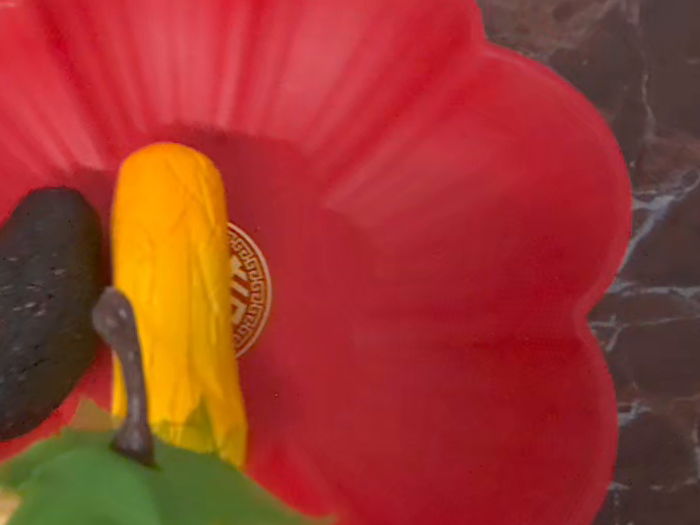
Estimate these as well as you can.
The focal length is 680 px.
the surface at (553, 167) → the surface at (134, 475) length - 202mm.
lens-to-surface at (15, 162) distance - 253mm.
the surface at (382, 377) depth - 259mm.
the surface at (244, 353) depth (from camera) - 258mm.
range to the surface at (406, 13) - 266mm.
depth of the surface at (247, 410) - 252mm.
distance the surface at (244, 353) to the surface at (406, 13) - 125mm.
